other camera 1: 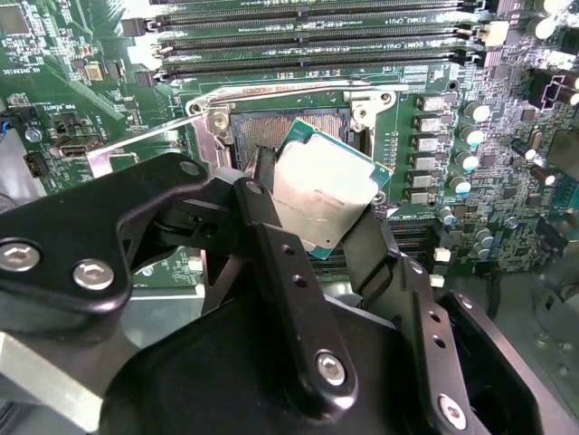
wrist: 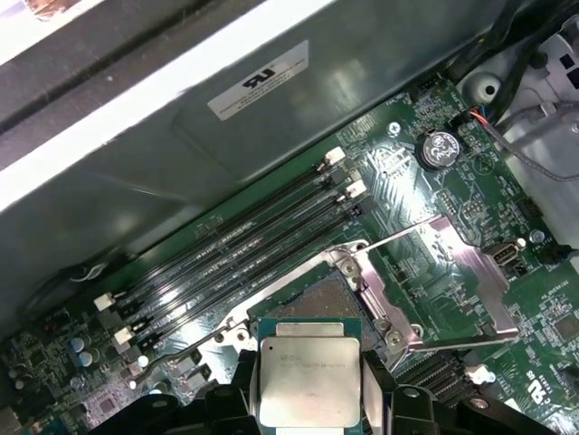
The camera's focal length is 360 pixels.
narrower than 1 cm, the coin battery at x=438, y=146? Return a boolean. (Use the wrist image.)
false
